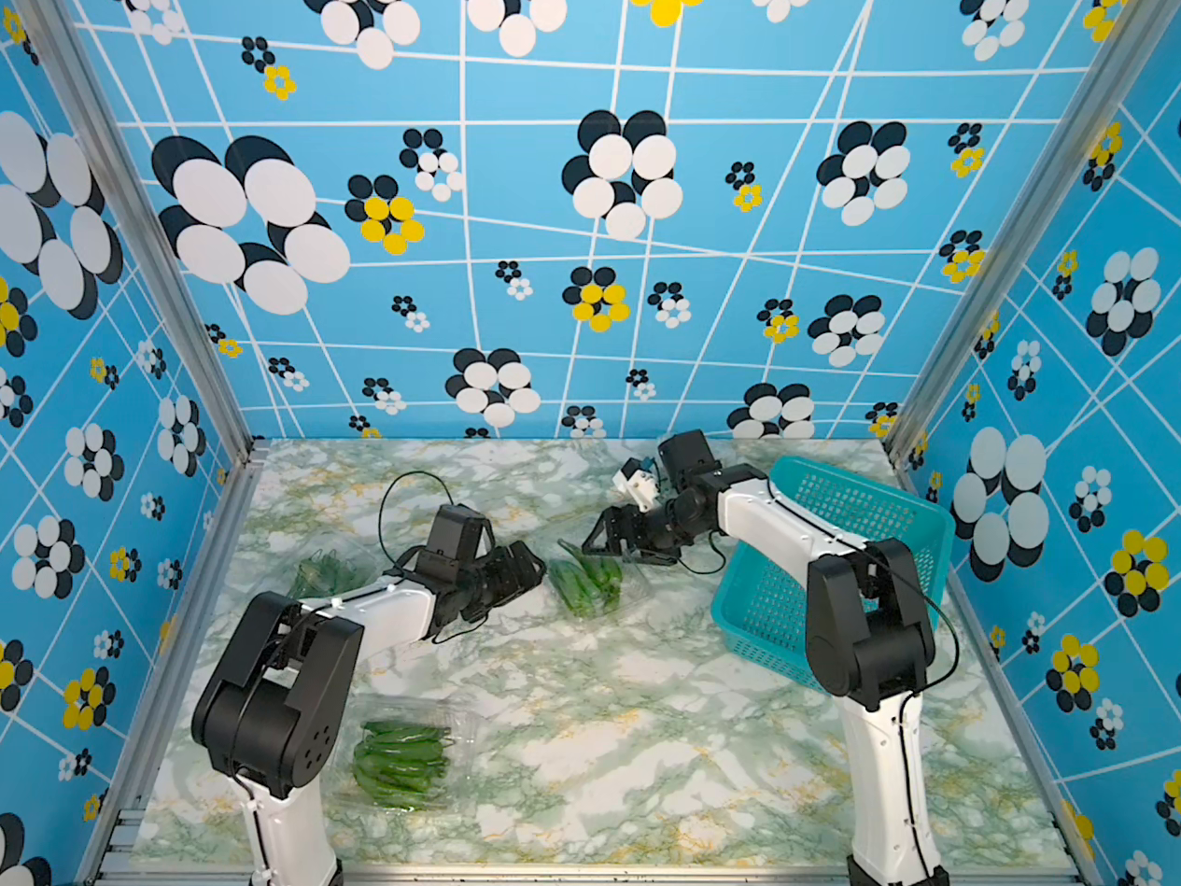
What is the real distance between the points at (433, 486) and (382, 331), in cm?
26.7
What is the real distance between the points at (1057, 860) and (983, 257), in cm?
79.2
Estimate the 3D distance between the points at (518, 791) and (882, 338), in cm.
88.5
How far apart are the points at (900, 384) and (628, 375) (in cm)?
46.2
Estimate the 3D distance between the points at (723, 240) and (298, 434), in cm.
79.1
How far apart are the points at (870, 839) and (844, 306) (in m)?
0.762
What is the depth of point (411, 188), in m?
0.916
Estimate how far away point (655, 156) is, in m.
0.886
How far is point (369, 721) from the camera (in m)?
0.884
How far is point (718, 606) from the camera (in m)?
0.908
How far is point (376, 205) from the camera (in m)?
0.934
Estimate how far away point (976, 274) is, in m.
1.000
